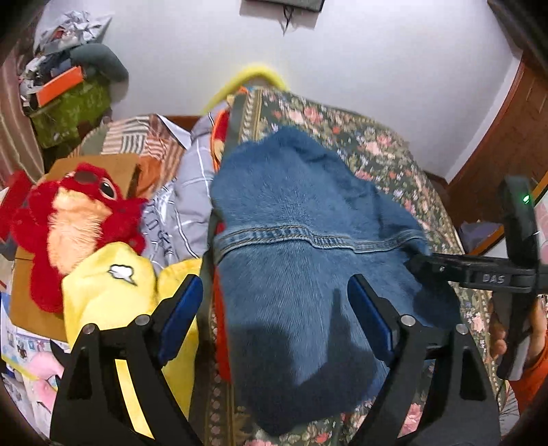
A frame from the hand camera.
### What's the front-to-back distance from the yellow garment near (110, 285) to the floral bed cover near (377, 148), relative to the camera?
around 34.7 cm

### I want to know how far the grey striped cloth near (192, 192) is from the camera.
around 36.9 cm

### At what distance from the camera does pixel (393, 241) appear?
around 19.7 cm

